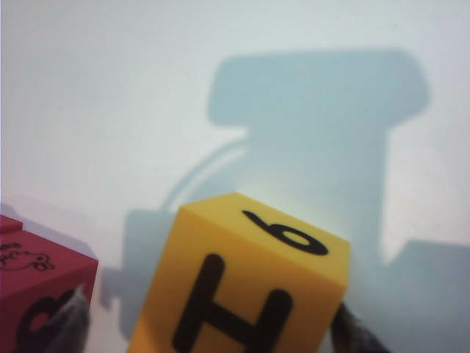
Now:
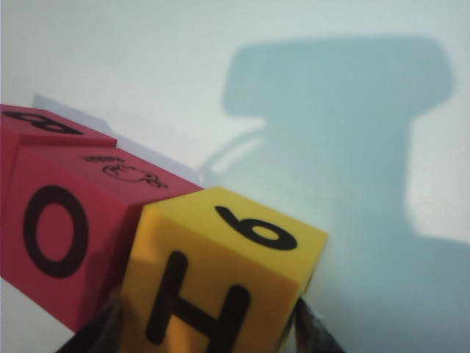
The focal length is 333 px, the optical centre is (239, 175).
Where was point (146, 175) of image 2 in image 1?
[37, 258]
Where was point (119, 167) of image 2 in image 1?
[11, 255]
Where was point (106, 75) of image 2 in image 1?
[6, 167]
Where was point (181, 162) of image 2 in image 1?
[75, 238]
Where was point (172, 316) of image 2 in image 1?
moved
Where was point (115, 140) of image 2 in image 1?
[21, 223]
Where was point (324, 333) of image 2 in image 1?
on the gripper
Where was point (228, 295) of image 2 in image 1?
moved
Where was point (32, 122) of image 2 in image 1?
out of view
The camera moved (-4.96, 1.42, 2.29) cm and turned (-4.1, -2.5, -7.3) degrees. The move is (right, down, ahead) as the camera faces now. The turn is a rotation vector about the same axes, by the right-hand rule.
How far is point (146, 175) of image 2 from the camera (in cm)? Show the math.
Match in image 1: (37, 258)
Lens distortion: small
Corrected for the turn = (37, 258) rotated by (4.1, 2.5, 7.3) degrees = (52, 207)
Parallax in x = 52 - 146 = -94 px
Pixels from centre = 52 - 239 = -187 px
Depth = (focal length × move right - pixels from centre × move ahead) / parallax = (333 × (-4.96) - (-187) × 2.29) / (-94) = (-1651.68 - (-428.23)) / (-94) = -1223.45 / (-94) = 13.0 cm
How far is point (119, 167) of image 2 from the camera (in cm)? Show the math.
Match in image 1: (11, 255)
Lens distortion: small
Corrected for the turn = (11, 255) rotated by (4.1, 2.5, 7.3) degrees = (28, 201)
Parallax in x = 28 - 119 = -91 px
Pixels from centre = 28 - 239 = -211 px
Depth = (focal length × move right - pixels from centre × move ahead) / parallax = (333 × (-4.96) - (-211) × 2.29) / (-91) = (-1651.68 - (-483.19)) / (-91) = -1168.49 / (-91) = 12.8 cm
